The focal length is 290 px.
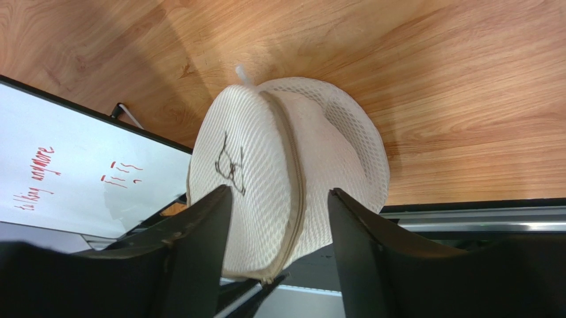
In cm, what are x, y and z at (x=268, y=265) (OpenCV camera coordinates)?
(-0.7, 7.1, 18.7)

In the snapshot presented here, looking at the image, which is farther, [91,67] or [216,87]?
[91,67]

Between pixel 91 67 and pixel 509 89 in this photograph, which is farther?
pixel 91 67

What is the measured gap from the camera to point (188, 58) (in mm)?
312

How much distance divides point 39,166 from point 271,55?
302 mm

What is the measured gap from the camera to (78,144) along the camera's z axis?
0.294 metres

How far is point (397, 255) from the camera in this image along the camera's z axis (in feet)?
0.195

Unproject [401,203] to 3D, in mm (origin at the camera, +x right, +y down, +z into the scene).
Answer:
(124, 47, 290)

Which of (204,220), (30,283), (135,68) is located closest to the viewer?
(30,283)

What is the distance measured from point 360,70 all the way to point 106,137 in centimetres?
25.1

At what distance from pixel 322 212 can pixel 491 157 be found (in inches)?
6.11

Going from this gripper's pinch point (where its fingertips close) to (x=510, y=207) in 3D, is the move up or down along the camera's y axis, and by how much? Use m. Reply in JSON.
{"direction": "down", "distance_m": 0.026}

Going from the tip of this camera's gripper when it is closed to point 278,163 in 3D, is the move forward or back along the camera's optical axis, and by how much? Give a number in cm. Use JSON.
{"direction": "forward", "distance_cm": 3.1}

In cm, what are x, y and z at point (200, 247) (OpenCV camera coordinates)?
(-2.7, 3.0, 9.6)

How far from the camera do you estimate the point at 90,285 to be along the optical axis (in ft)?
0.154

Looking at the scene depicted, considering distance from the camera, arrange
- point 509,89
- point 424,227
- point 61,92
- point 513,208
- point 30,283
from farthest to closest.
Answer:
point 61,92, point 424,227, point 513,208, point 509,89, point 30,283

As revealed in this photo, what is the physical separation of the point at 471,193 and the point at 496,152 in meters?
0.045

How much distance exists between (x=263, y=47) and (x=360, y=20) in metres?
0.091

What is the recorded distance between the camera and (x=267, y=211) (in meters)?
0.186

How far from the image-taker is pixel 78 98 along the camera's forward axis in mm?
449

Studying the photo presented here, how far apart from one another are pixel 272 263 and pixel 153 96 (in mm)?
286

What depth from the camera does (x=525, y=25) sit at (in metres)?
0.181

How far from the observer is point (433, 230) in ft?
0.939

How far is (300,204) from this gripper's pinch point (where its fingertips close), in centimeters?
3.4

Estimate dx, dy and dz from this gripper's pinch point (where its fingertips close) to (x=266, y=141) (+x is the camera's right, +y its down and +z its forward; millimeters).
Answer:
(-8, -28, 35)

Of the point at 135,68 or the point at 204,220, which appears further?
the point at 135,68

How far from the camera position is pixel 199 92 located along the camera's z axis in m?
0.331
